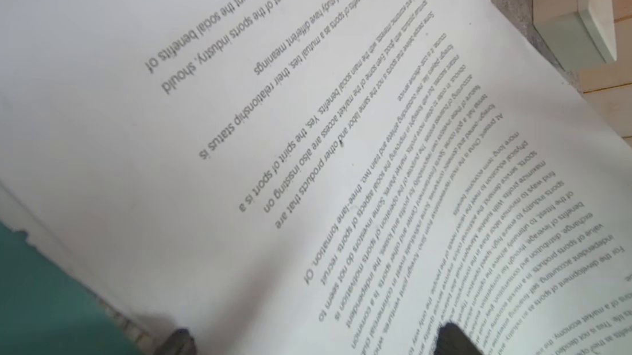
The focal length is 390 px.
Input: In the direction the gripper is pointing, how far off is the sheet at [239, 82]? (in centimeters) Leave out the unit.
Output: 4.8
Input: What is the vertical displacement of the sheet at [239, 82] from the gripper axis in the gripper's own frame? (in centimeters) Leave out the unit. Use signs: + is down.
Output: -4.7
